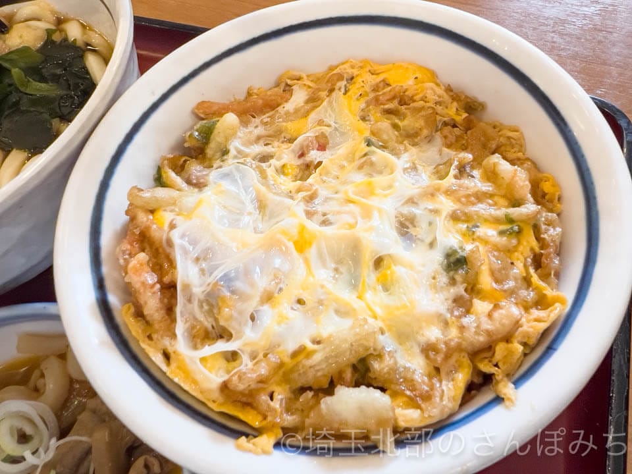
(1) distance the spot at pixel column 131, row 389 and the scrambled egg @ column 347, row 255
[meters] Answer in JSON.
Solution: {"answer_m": 0.076}
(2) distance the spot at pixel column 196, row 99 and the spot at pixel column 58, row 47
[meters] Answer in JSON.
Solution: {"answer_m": 0.070}
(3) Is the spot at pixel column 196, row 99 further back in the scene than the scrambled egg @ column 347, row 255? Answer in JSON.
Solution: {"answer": true}
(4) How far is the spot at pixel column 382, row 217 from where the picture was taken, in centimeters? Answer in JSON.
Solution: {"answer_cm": 24.5}
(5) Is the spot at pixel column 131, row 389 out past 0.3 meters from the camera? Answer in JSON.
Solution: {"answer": false}
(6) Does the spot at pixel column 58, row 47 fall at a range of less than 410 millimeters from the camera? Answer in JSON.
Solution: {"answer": true}
